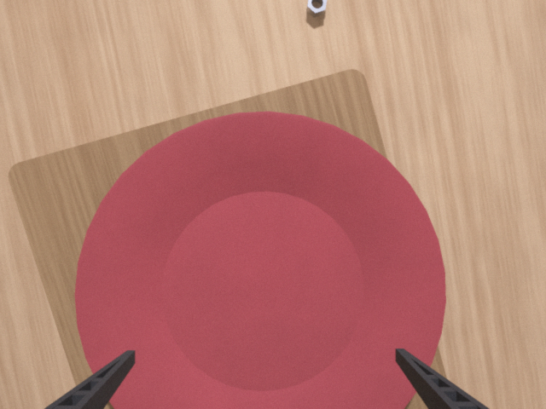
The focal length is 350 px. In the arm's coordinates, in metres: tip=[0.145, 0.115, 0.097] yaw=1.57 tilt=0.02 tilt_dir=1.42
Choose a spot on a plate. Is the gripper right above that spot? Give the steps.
Plate: at (261, 271)
Spot straight below the gripper: (263, 277)
Error right in the image ≈ -0.001 m
Error up in the image ≈ 0.005 m
Image right, in the arm's axes = (cos(yaw), sin(yaw)) = (cos(1.57), sin(1.57)) = (0.001, 1.000)
Image up, in the arm's axes = (-sin(yaw), cos(yaw)) = (-1.000, 0.001)
Move = error right × image right + error up × image up = -0.001 × (0.001, 1.000) + 0.005 × (-1.000, 0.001) = (-0.005, -0.001) m
Goal = tip + move = (0.145, 0.115) + (-0.005, -0.001) = (0.140, 0.114) m
Distance to move = √((-0.005)² + (-0.001)²) = 0.005 m
Lined up (within 0.02 m)? 0.005 < 0.02, so yes
